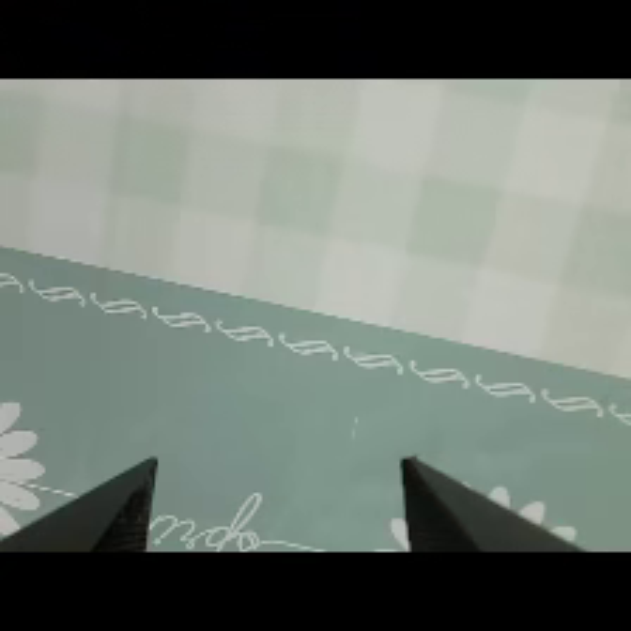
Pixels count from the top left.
Comparing point (629, 235) and point (435, 519), the more distant object is point (629, 235).
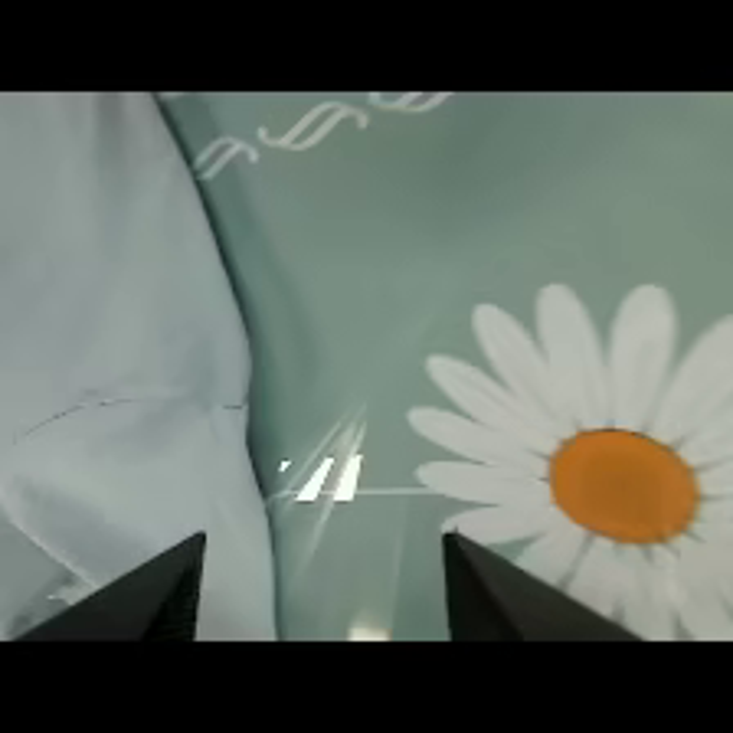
Comparing point (96, 224) and point (502, 266), the more distant object is point (96, 224).
